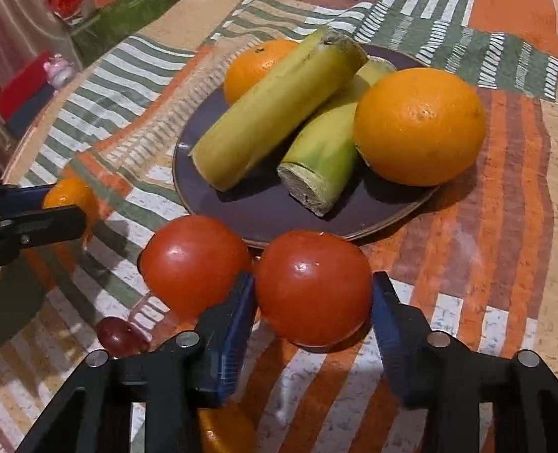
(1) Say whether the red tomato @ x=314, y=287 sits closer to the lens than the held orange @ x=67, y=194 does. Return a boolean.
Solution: true
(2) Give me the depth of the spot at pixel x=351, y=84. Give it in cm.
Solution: 16.2
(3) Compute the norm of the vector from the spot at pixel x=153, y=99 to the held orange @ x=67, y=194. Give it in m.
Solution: 0.208
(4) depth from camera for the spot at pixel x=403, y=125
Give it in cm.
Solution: 11.5
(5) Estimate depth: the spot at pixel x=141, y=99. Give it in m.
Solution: 0.309
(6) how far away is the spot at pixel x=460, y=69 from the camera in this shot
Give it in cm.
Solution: 22.3
